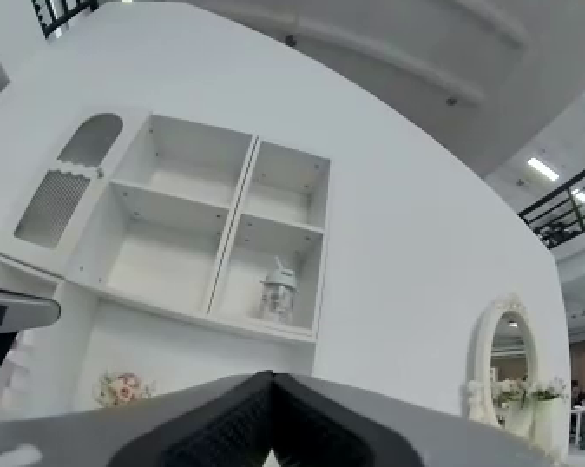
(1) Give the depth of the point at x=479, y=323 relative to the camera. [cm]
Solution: 103.7
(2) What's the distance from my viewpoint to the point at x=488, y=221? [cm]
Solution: 134.7
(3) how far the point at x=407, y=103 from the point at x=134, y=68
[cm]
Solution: 400.1
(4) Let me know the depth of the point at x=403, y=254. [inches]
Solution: 42.2
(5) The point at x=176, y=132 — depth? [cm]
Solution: 86.5
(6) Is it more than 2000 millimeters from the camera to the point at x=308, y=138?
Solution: no
